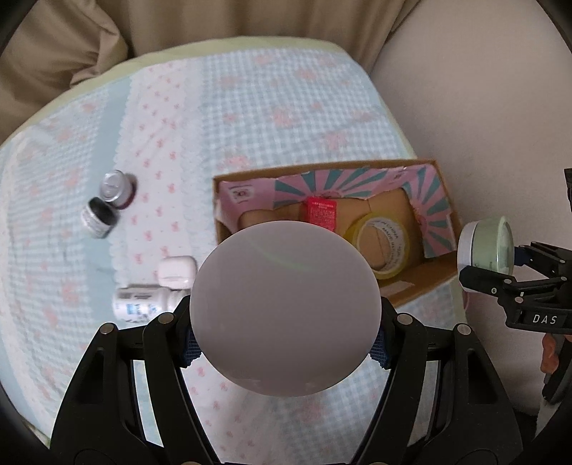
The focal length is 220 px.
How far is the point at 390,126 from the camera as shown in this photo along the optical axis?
0.391 meters

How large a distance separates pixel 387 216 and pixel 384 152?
0.153 meters

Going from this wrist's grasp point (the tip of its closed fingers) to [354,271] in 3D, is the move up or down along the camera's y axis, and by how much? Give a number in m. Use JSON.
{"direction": "up", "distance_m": 0.017}

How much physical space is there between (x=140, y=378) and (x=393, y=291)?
378mm

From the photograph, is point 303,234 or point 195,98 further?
point 195,98

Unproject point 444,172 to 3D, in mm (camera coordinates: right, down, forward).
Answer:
(444, -131, 490)

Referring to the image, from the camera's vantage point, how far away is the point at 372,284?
0.232 ft

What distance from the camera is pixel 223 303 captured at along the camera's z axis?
0.066 m

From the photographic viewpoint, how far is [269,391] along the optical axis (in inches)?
2.39

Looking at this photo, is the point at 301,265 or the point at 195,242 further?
the point at 195,242

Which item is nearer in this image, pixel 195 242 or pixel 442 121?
pixel 195 242

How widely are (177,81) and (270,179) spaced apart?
35.1 cm

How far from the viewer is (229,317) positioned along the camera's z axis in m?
0.065

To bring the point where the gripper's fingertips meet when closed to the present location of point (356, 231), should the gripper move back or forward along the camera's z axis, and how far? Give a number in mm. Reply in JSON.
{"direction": "forward", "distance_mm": 151}

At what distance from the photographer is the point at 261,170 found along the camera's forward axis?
8.74 inches

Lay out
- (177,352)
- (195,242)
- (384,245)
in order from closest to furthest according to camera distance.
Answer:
(177,352) < (195,242) < (384,245)

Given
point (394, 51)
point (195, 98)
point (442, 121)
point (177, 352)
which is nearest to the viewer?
point (177, 352)

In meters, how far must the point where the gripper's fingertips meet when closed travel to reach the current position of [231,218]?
0.137

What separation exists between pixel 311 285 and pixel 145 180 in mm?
337

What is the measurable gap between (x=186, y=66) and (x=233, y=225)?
1.318ft

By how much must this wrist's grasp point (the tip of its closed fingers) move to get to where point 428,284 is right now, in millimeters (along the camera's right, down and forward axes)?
(173, 44, 88)

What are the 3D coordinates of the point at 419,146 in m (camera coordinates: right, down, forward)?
(0.409, -0.226, 0.560)

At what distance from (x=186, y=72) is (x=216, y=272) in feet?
1.602

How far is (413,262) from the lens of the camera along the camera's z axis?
0.312 m

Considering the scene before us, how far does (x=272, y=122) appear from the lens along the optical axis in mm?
356

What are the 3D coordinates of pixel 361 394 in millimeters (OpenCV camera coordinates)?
(114, 266, 240)

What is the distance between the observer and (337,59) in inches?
17.66
